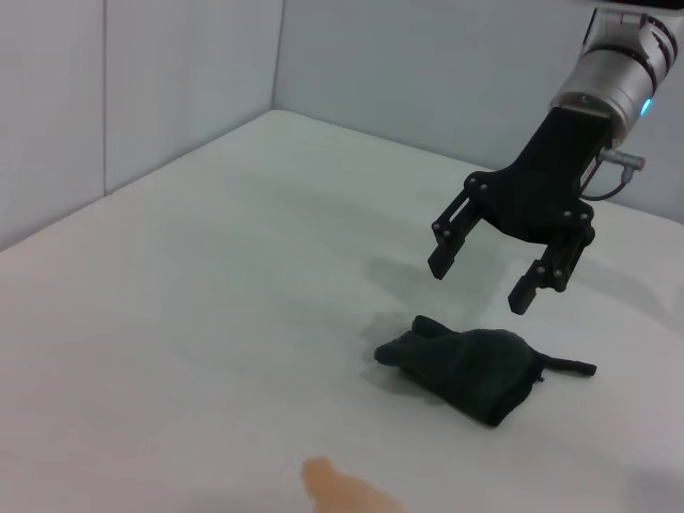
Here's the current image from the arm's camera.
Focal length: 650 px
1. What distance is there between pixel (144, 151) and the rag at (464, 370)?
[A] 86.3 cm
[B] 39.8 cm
B
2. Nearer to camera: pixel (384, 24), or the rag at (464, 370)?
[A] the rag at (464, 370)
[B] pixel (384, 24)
A
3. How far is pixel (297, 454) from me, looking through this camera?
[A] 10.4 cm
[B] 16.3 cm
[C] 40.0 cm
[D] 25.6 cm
C
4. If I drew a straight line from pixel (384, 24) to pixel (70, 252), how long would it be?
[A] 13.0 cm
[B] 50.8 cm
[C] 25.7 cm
B
